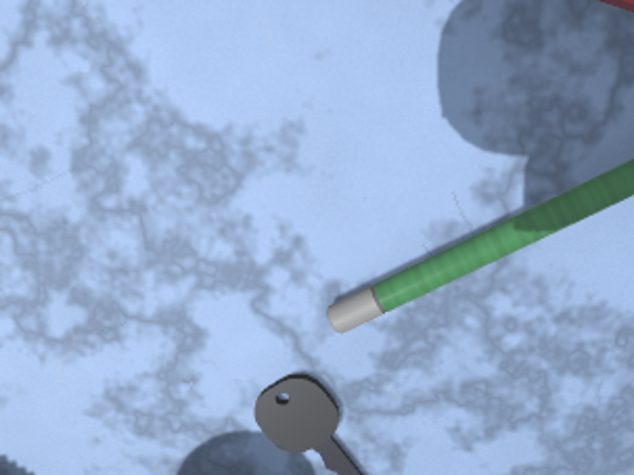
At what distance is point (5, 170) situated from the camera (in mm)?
193

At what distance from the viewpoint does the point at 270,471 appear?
8.45 inches

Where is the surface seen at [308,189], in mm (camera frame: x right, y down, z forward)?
(-2, -13, 186)

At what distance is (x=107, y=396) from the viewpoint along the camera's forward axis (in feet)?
0.69

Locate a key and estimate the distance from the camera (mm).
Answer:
(308, 425), 205 mm

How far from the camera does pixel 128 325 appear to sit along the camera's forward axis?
20.4 cm

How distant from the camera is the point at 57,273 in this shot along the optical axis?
0.20 meters

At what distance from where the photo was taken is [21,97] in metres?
0.19

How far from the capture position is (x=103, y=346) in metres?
0.21

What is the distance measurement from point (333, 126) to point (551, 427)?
0.10 meters

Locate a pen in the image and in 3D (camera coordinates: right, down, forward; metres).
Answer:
[597, 193], at (0.069, -0.011, 0.170)

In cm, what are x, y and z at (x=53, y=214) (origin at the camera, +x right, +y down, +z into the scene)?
(-7.0, -0.6, 19.5)

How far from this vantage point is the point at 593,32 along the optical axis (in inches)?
6.53
